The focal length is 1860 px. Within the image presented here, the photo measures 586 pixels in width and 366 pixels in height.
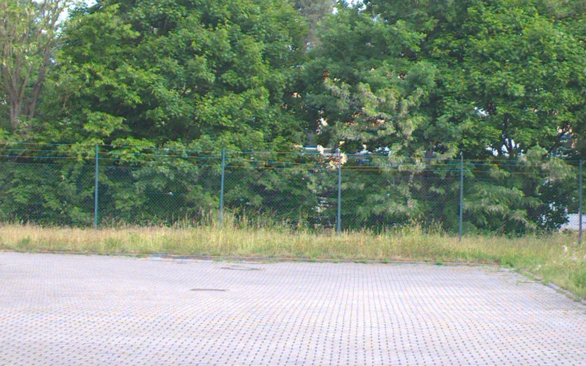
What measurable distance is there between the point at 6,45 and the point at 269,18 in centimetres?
834

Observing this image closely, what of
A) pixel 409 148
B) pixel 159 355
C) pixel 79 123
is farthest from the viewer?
pixel 79 123

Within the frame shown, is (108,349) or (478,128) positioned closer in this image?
(108,349)

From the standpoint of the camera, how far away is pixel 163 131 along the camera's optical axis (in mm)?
59836

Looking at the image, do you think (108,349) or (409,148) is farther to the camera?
(409,148)

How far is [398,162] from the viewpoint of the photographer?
5757 centimetres

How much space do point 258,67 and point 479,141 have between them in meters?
7.37

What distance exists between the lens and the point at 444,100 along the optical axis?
58521 millimetres

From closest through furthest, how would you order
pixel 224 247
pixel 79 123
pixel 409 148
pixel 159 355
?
1. pixel 159 355
2. pixel 224 247
3. pixel 409 148
4. pixel 79 123

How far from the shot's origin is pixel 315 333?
2053 cm

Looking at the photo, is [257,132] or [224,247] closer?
[224,247]

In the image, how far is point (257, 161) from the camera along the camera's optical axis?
57.8m

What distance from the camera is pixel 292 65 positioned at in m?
61.0

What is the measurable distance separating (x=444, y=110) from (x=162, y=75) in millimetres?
8930

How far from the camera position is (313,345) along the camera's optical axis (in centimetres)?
1926

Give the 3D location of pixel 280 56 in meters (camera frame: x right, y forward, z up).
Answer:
(-0.40, 60.68, 4.07)

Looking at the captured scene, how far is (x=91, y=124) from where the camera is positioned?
59.6 meters

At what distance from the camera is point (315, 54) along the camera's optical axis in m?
62.9

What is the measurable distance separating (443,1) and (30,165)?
49.2 ft

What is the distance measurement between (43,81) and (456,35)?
13.3 metres

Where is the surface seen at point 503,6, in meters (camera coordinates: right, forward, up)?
(6.74, 59.65, 5.62)

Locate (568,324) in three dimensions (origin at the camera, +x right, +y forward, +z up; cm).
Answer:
(329, 2208, -167)

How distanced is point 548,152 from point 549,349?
37.8 metres
